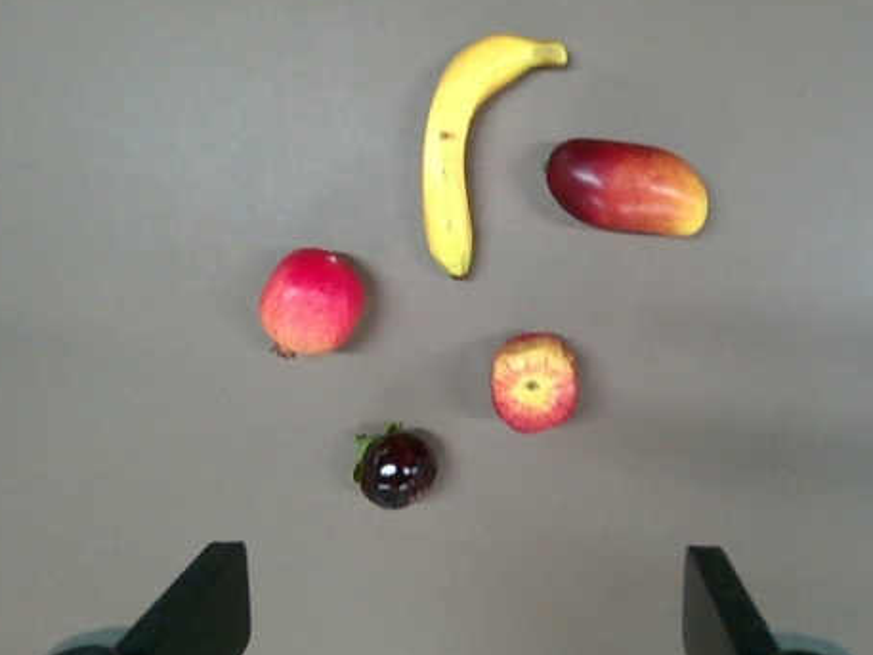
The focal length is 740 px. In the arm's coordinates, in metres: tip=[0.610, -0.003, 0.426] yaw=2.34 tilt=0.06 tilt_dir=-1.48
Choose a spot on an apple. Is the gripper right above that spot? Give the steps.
Apple: pixel (533, 382)
Spot straight below the gripper: (521, 363)
Gap right in the picture ≈ 0.009 m
Gap up in the picture ≈ -0.014 m
Picture right, in the arm's axes = (cos(yaw), sin(yaw)) = (cos(2.34), sin(2.34)) = (-0.696, 0.718)
Picture up, in the arm's axes = (-sin(yaw), cos(yaw)) = (-0.718, -0.696)
Move = gap right * picture right + gap up * picture up = 0.009 * (-0.696, 0.718) + (-0.014) * (-0.718, -0.696) = (0.004, 0.016) m
Goal = tip + move = (0.610, -0.003) + (0.004, 0.016) = (0.614, 0.013) m
Distance to move = sqrt(0.004^2 + 0.016^2) = 0.016 m
Lined up (within 0.02 m)? 0.016 < 0.02, so yes
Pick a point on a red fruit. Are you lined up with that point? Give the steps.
Red fruit: pixel (312, 296)
Spot straight below the gripper: (521, 363)
Gap right in the picture ≈ -0.149 m
Gap up in the picture ≈ 0.051 m
Picture right, in the arm's axes = (cos(yaw), sin(yaw)) = (cos(2.34), sin(2.34)) = (-0.696, 0.718)
Picture up, in the arm's axes = (-sin(yaw), cos(yaw)) = (-0.718, -0.696)
Move = gap right * picture right + gap up * picture up = -0.149 * (-0.696, 0.718) + 0.051 * (-0.718, -0.696) = (0.067, -0.142) m
Goal = tip + move = (0.610, -0.003) + (0.067, -0.142) = (0.677, -0.145) m
Distance to move = sqrt(0.067^2 + (-0.142)^2) = 0.157 m
Lined up (within 0.02 m)? 0.157 >= 0.02, so no
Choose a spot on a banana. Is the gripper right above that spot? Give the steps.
Banana: pixel (491, 62)
Spot straight below the gripper: (521, 363)
Gap right in the picture ≈ -0.018 m
Gap up in the picture ≈ 0.220 m
Picture right, in the arm's axes = (cos(yaw), sin(yaw)) = (cos(2.34), sin(2.34)) = (-0.696, 0.718)
Picture up, in the arm's axes = (-sin(yaw), cos(yaw)) = (-0.718, -0.696)
Move = gap right * picture right + gap up * picture up = -0.018 * (-0.696, 0.718) + 0.220 * (-0.718, -0.696) = (-0.145, -0.166) m
Goal = tip + move = (0.610, -0.003) + (-0.145, -0.166) = (0.465, -0.169) m
Distance to move = sqrt((-0.145)^2 + (-0.166)^2) = 0.220 m
Lined up (within 0.02 m)? 0.220 >= 0.02, so no
